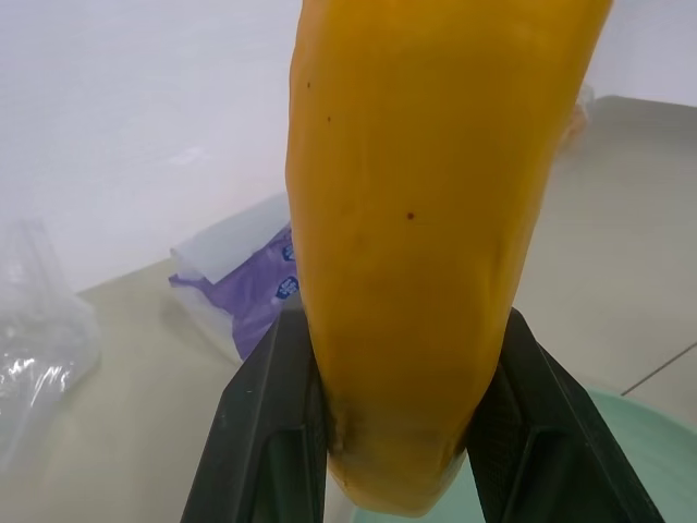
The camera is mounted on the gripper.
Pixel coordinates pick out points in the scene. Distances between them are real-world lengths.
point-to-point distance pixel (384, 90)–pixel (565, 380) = 5.0 centimetres
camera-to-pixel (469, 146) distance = 6.1 centimetres
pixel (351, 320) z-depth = 5.7 centimetres
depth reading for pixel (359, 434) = 6.9 centimetres
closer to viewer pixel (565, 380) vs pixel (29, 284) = Pixel (565, 380)
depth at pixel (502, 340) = 6.4 centimetres
